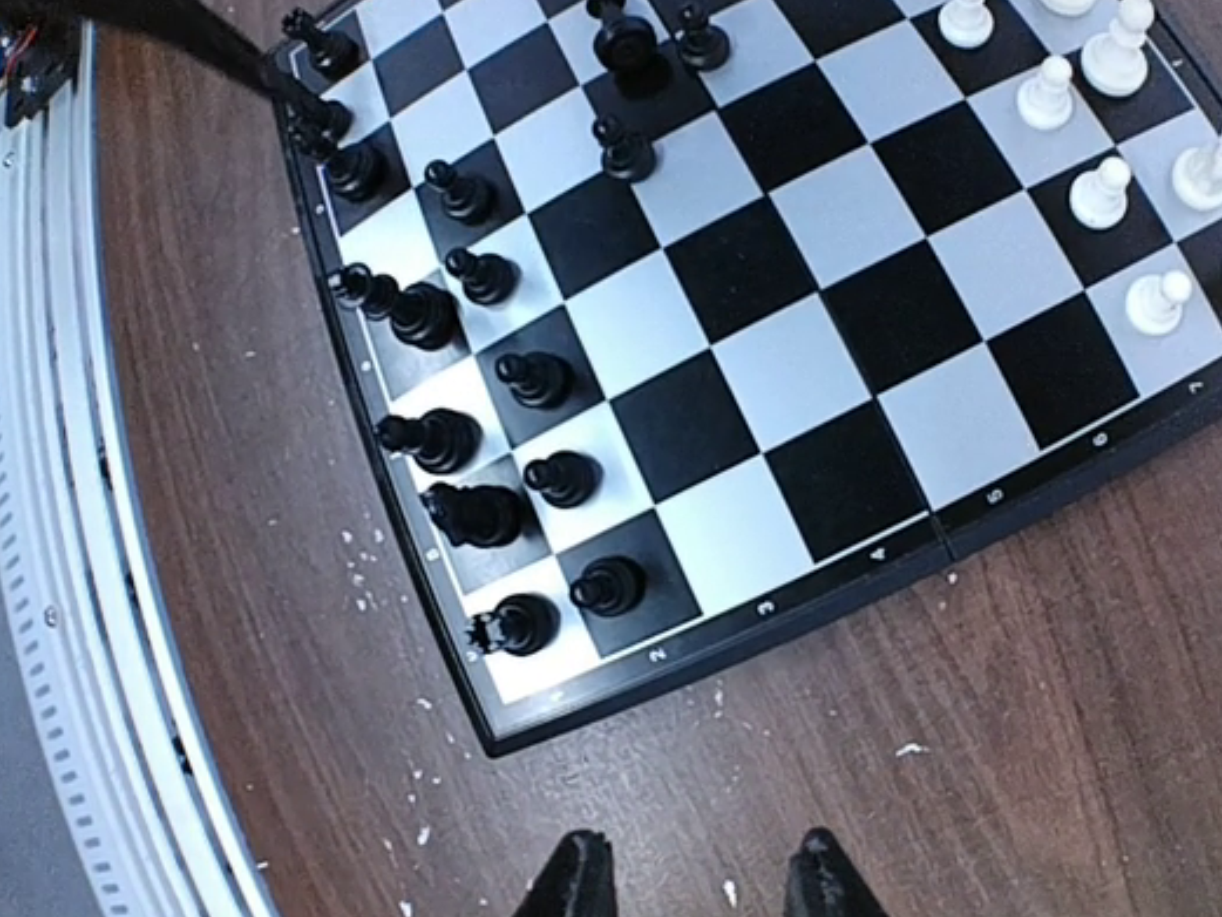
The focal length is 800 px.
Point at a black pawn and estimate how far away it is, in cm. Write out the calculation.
Position in the image: (566, 477)
Opposite edges: (543, 499), (581, 454)
Size in the image = √((581 − 543)² + (499 − 454)²) = 59 px
Physical size ≈ 1.6 cm
Distance from the camera = focal length × physical size ÷ size in the image = 800 × 1.6 ÷ 59 = 21.7 cm
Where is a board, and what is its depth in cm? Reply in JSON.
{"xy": [847, 338], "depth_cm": 20.2}
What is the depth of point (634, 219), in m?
0.22
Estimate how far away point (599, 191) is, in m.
0.22
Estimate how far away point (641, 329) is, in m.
0.21
